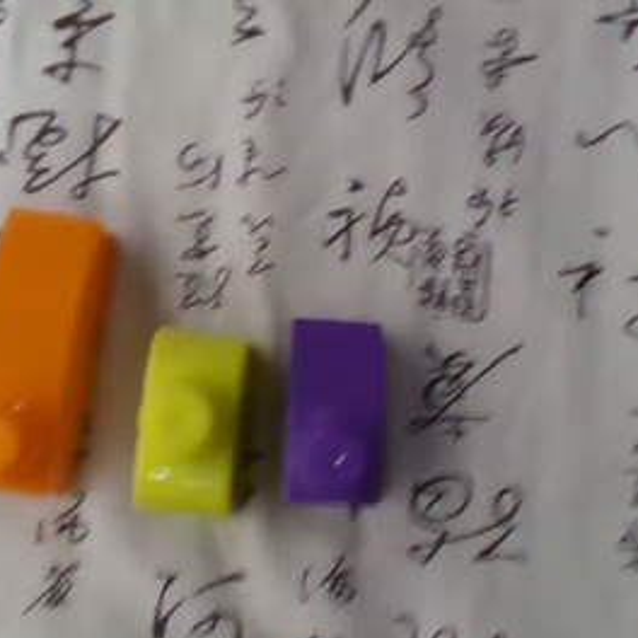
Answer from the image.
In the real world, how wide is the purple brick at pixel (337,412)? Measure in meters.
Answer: 0.031
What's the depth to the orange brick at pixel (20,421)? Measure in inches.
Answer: 12.9
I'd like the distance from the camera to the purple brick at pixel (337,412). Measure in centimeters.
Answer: 34.4
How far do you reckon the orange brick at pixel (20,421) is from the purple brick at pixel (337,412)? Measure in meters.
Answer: 0.096
